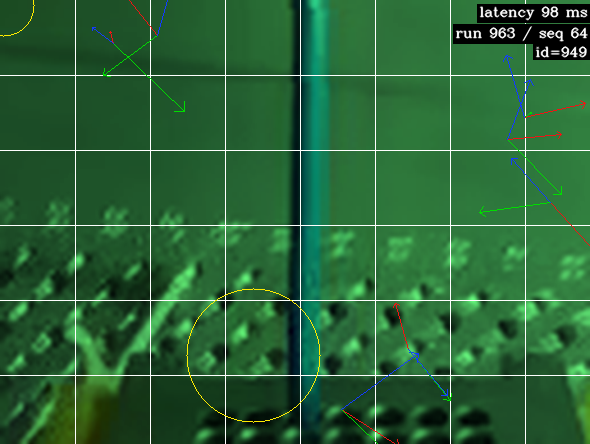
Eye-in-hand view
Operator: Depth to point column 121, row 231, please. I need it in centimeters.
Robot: 48.2cm
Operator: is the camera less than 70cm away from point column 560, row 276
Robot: Yes
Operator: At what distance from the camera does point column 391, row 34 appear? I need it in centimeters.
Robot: 45.3cm
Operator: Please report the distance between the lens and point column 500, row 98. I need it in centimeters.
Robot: 45.4cm
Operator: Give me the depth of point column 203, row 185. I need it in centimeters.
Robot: 47.4cm
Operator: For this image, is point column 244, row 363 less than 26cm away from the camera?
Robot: No
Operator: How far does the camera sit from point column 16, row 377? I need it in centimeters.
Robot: 50.0cm
